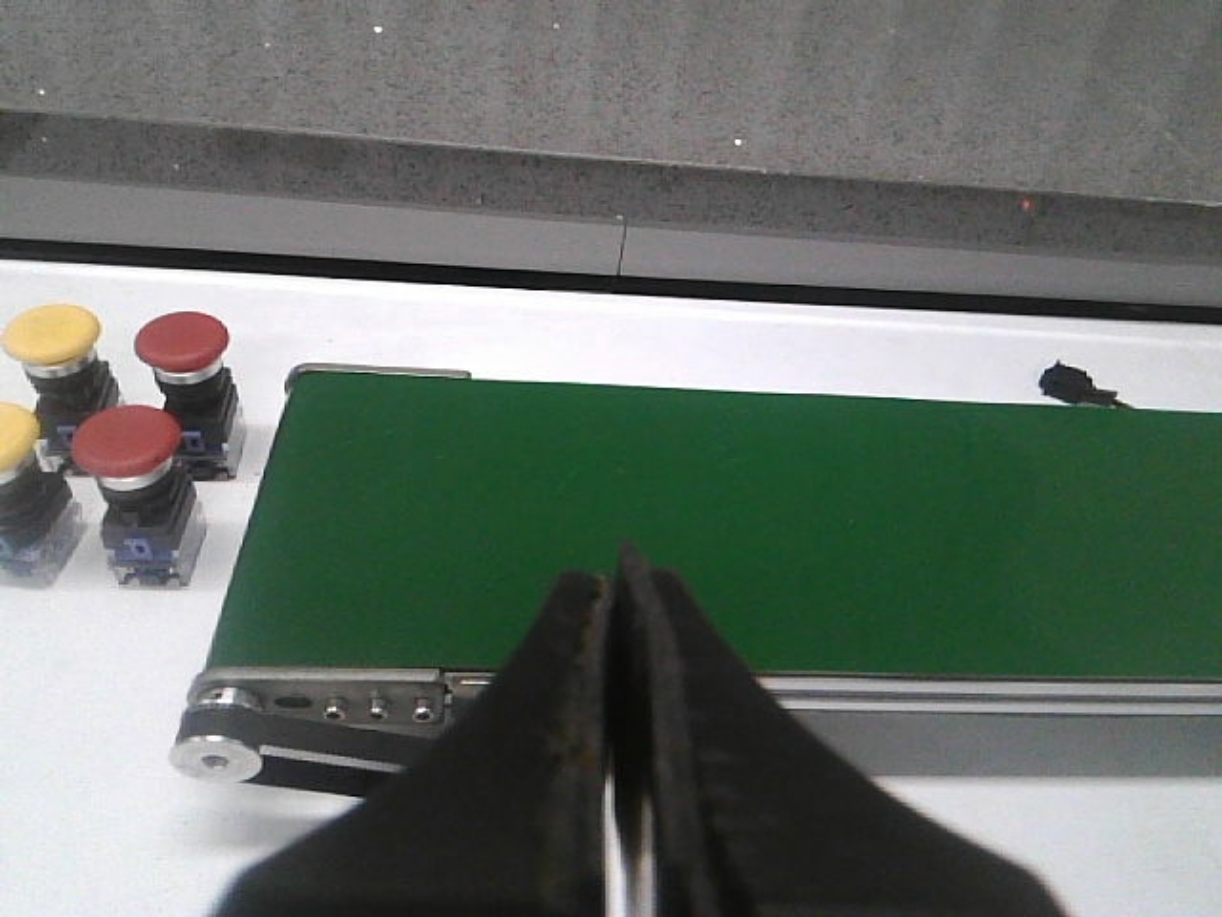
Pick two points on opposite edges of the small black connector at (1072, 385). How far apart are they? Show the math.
Physical span ≈ 5.4 cm
Edge pixels: (1040, 375), (1126, 403)
Span in pixels = √((1126 - 1040)² + (403 - 375)²) = 90 px
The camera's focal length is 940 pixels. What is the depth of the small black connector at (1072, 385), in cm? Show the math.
Distance from the camera = focal length · physical span / span in pixels = 940 · 5.4 / 90 = 56.4 cm
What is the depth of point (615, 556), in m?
0.36
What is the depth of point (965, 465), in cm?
41.9
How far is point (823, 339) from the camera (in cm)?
59.6
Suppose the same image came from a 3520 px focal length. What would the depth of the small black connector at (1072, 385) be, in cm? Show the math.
Distance from the camera = focal length · physical span / span in pixels = 3520 · 5.4 / 90 = 211.2 cm
